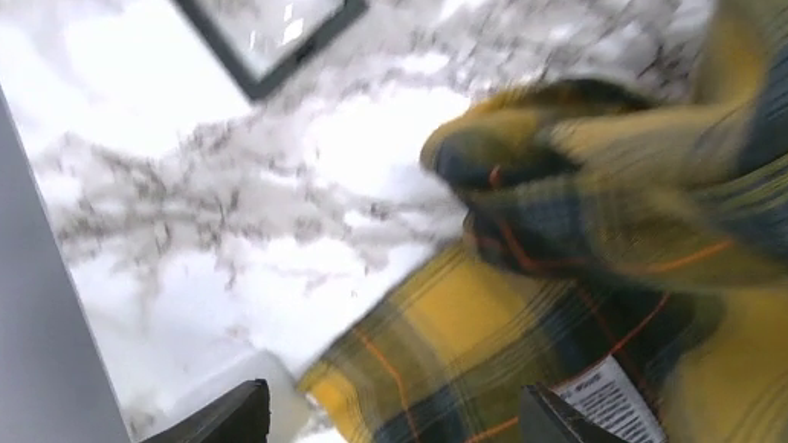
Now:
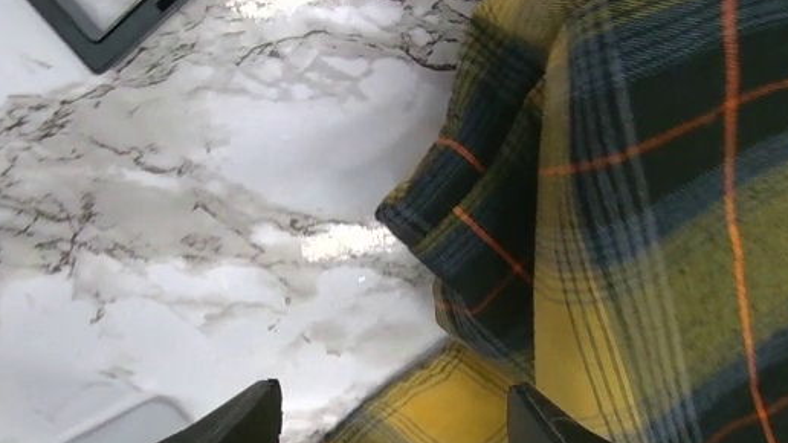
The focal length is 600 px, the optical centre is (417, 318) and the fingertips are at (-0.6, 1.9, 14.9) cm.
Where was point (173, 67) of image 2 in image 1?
[300, 101]
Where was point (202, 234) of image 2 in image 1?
[308, 219]
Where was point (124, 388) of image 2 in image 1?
[241, 344]
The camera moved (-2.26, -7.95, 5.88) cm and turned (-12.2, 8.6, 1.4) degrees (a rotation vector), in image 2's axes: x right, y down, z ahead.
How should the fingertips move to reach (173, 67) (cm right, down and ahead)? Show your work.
Match in image 1: (300, 101)
Lens distortion: small
With the camera's turn undone = (300, 101) rotated by (12.2, -8.6, -1.4) degrees = (175, -68)
Parallax in y = -68 - 67 = -135 px
Pixels from centre = -68 - 318 = -386 px
Depth = (focal length * move down - pixels from centre * move ahead) / parallax = (600 * (-7.95) - (-386) * 5.88) / (-135) = (-4770 - (-2269.68)) / (-135) = -2500.32 / (-135) = 18.5 cm
Right of the camera = (x - centre x) * depth / focal length = (173 - 417) * 18.5 / 600 = -7.5 cm
Down from the camera = (y - centre y) * depth / focal length = (67 - 318) * 18.5 / 600 = -7.7 cm
Offset = (right, down, depth) - fingertips = (-7.5, -7.7, 18.5) - (-0.6, 1.9, 14.9) = (-6.9, -9.6, 3.6) cm
Between the fingers? no
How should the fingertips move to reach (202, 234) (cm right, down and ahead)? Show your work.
Match in image 1: (308, 219)
Lens distortion: small
With the camera's turn undone = (308, 219) rotated by (12.2, -8.6, -1.4) degrees = (197, 78)
Parallax in y = 78 - 234 = -156 px
Pixels from centre = 78 - 318 = -240 px
Depth = (focal length * move down - pixels from centre * move ahead) / parallax = (600 * (-7.95) - (-240) * 5.88) / (-156) = (-4770 - (-1411.2)) / (-156) = -3358.8 / (-156) = 21.5 cm
Right of the camera = (x - centre x) * depth / focal length = (202 - 417) * 21.5 / 600 = -7.7 cm
Down from the camera = (y - centre y) * depth / focal length = (234 - 318) * 21.5 / 600 = -3.0 cm
Offset = (right, down, depth) - fingertips = (-7.7, -3.0, 21.5) - (-0.6, 1.9, 14.9) = (-7.1, -4.9, 6.6) cm
Between the fingers? no
